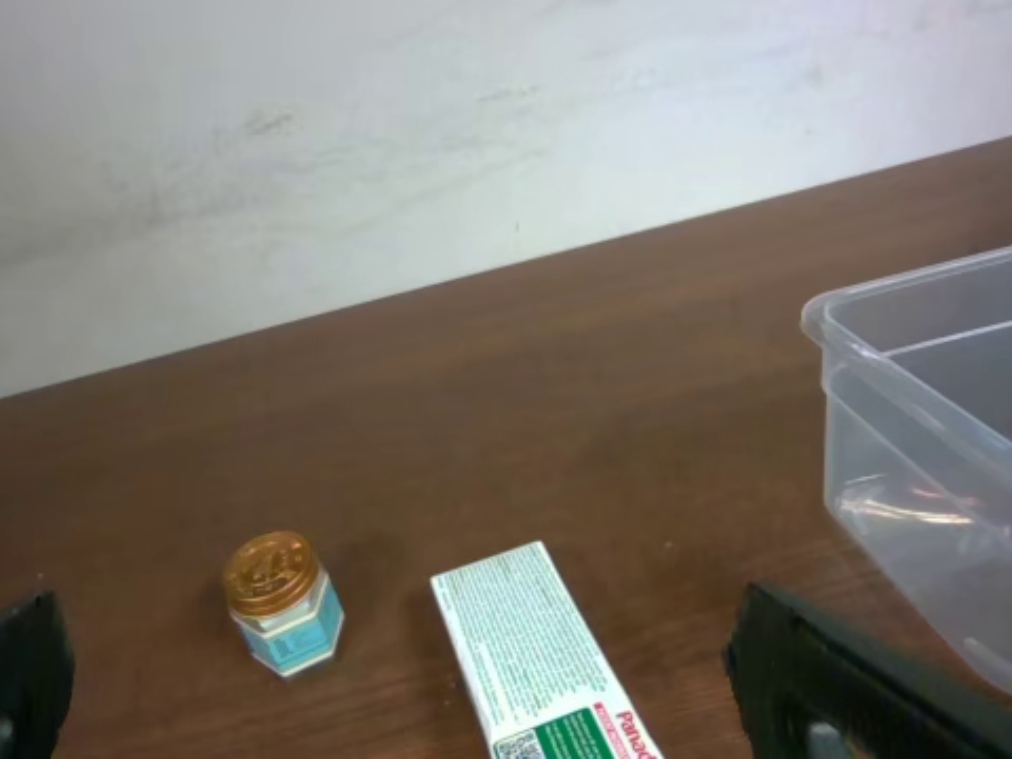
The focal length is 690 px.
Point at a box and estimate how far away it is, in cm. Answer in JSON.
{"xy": [557, 713], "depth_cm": 22.2}
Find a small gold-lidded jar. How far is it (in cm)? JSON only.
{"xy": [275, 580], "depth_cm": 28.1}
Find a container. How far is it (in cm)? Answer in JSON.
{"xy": [945, 338], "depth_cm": 28.1}
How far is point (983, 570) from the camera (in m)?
0.226
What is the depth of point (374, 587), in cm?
33.3
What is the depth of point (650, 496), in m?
0.339
